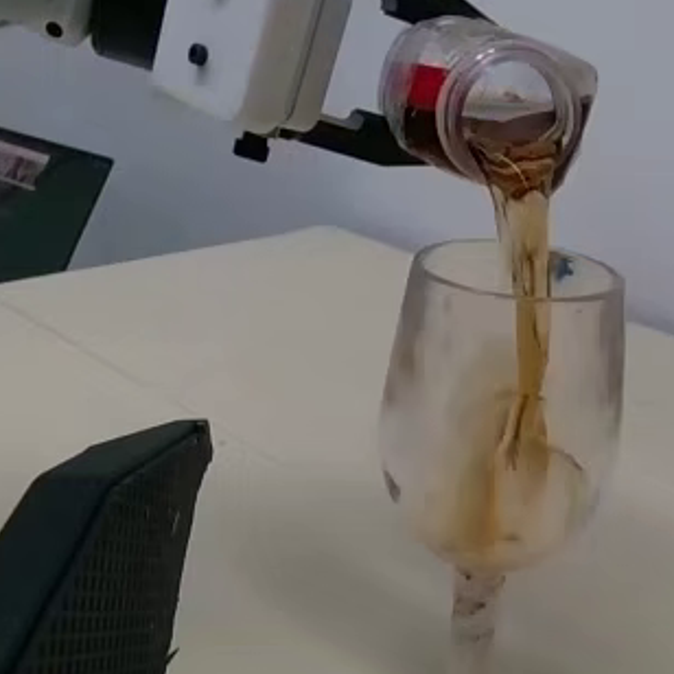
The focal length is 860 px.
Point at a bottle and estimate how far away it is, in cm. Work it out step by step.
Location: (460, 79)
Opposite edges: (385, 66), (580, 139)
Size in pixels = √((580 - 385)² + (139 - 66)²) = 208 px
Actual size ≈ 5.8 cm
Distance = focal length × actual size / size in pixels = 860 × 5.8 / 208 = 24.0 cm
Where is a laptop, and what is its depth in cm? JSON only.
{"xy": [22, 191], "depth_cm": 107.9}
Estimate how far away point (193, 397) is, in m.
0.524
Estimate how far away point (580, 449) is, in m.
0.230
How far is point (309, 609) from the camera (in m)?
0.349
